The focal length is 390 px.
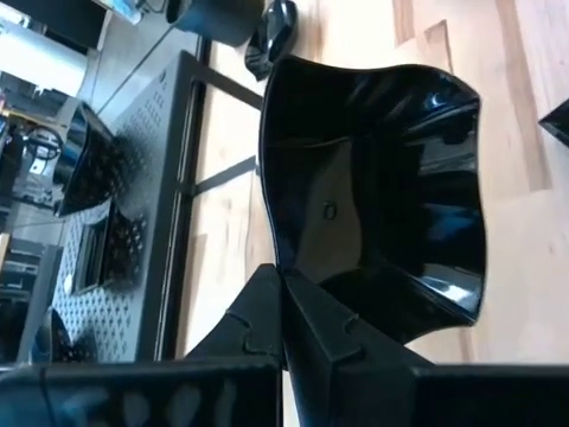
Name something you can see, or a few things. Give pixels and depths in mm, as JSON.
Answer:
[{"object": "mini shaped plate", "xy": [377, 190], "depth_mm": 149}]

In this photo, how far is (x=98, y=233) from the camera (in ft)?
0.928

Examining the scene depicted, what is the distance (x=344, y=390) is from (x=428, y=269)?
98mm

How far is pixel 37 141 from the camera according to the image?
2.822 m

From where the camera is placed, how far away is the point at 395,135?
0.479 ft

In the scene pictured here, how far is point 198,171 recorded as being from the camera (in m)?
0.546

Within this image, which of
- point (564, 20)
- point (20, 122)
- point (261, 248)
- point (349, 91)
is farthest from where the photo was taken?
point (20, 122)

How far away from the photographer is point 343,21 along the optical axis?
1.288 ft

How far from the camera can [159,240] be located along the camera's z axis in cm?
23.9

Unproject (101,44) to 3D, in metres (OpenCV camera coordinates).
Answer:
(-2.582, -2.383, 5.180)

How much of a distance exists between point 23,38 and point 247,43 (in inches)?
214.63

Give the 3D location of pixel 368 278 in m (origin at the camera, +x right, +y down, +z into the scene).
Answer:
(0.030, 0.024, 0.143)

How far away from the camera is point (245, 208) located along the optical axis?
0.433 metres

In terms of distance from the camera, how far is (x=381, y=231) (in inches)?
5.90

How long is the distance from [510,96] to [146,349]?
27.4 cm

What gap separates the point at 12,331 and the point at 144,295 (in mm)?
3012

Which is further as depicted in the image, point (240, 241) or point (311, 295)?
point (240, 241)

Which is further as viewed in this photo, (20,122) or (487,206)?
(20,122)
